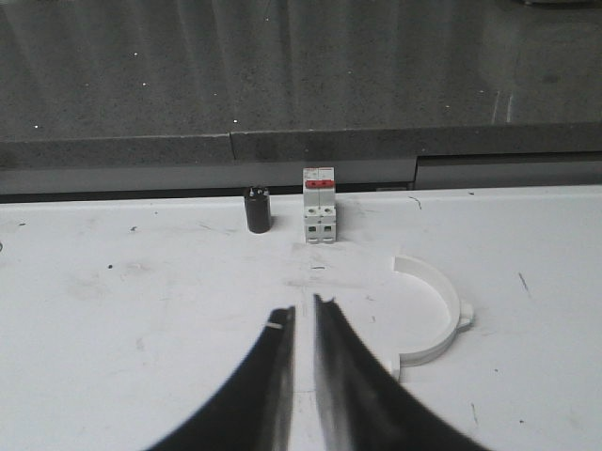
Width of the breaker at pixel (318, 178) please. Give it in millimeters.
35 millimeters
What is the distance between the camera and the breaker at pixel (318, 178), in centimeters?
51 centimeters
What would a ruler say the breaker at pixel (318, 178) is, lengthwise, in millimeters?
84 millimeters
